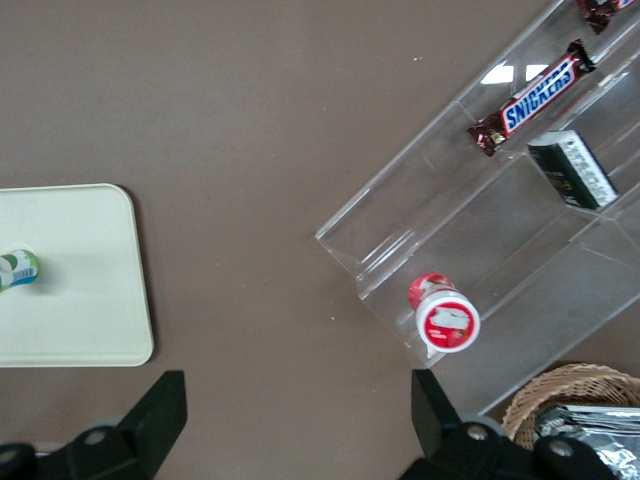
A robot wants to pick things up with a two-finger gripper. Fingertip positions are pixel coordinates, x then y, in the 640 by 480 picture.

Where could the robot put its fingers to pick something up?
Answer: [[513, 80], [546, 113]]

